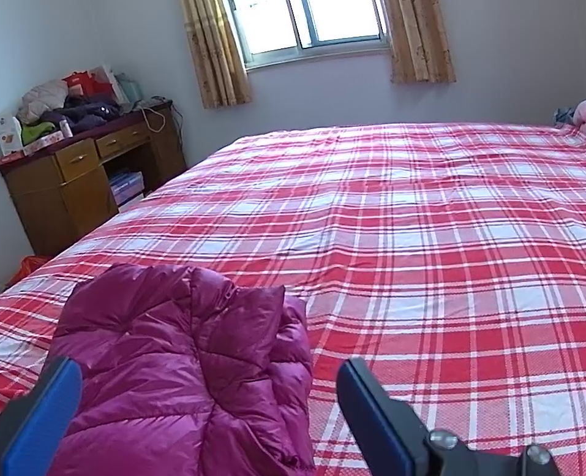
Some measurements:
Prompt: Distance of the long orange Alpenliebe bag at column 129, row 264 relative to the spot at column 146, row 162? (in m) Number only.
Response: Not in frame

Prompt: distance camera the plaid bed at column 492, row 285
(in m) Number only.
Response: 0.42

